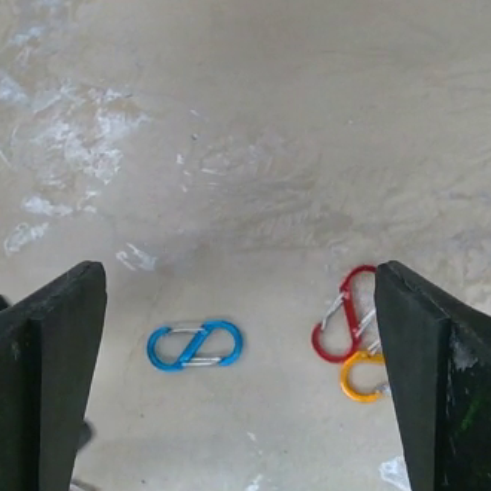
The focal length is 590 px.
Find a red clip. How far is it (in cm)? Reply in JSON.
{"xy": [344, 301], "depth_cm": 28.0}
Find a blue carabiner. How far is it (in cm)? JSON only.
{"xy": [189, 357], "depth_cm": 30.4}
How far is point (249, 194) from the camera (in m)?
0.301
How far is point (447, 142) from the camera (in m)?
0.274
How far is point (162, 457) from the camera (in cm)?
30.8
